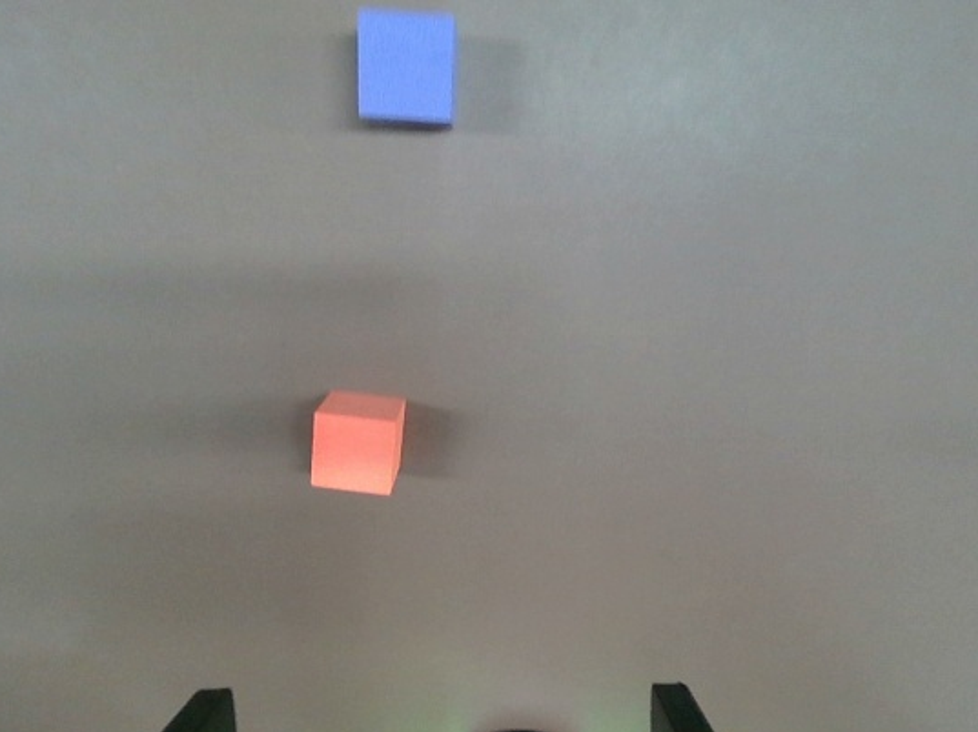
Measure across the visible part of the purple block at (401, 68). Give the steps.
Physical span ≈ 6.3 cm
Edge pixels: (356, 67), (456, 70)
Apparent span = sqrt((456 - 356)^2 + (70 - 67)^2) = 100 px
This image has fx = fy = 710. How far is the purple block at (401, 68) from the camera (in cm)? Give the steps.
Distance from the camera = focal length * physical span / apparent span = 710 * 6.3 / 100 = 44.7 cm
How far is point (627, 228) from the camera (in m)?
0.53
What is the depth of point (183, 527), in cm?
62.7
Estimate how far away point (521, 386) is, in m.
0.58
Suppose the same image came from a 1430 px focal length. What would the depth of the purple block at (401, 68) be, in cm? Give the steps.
Distance from the camera = focal length * physical span / apparent span = 1430 * 6.3 / 100 = 90.1 cm
